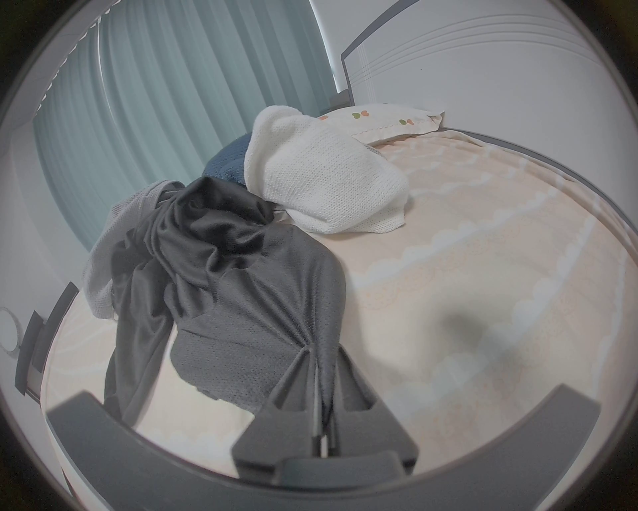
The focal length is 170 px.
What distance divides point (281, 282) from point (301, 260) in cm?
2.0

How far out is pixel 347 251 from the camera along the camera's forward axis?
13.9 cm

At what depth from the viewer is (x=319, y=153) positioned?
0.399ft

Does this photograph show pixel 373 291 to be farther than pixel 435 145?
No

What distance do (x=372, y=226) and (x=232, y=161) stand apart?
7.17 inches

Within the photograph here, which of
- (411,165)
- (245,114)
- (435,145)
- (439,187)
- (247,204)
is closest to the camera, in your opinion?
(247,204)

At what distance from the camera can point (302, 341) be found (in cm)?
8.3

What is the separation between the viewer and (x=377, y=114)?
362 mm

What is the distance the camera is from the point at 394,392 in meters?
0.061

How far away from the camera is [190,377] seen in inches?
2.87

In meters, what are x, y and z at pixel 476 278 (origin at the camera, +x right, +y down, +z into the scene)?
(0.102, 0.015, 0.086)

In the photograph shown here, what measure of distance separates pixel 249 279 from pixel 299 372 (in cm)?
7.3

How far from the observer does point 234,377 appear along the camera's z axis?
7.1 cm

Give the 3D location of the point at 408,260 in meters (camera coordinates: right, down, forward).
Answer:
(0.064, 0.004, 0.114)

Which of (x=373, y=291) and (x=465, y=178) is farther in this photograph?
(x=465, y=178)

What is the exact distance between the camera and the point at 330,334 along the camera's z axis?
80 millimetres

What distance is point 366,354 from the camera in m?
0.078

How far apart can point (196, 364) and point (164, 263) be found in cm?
11.4

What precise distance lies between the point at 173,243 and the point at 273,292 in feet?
0.361

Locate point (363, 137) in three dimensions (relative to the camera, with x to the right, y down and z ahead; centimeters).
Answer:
(11.1, -28.9, 36.5)

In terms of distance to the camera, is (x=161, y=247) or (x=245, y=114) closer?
(x=161, y=247)

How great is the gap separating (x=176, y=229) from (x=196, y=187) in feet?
0.142

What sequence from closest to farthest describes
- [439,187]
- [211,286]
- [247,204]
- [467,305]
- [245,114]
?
1. [467,305]
2. [211,286]
3. [247,204]
4. [439,187]
5. [245,114]
